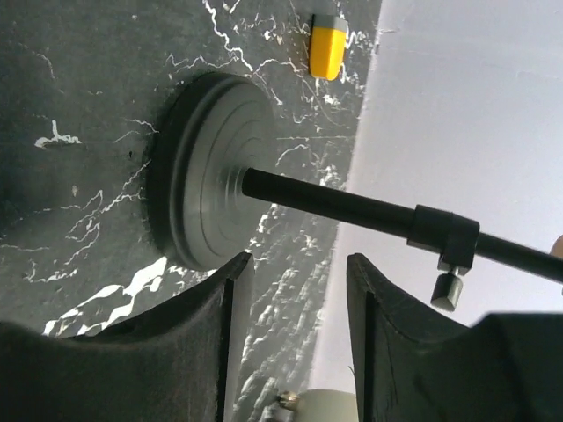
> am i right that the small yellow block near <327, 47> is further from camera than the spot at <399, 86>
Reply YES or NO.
NO.
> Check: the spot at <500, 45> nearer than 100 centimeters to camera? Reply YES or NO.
YES.
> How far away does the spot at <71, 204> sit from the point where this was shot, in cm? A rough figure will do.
About 14 centimeters.
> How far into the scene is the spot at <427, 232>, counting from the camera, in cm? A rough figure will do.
About 18 centimeters.
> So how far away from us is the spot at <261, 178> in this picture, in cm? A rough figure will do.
About 21 centimeters.
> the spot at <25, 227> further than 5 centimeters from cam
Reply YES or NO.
YES.
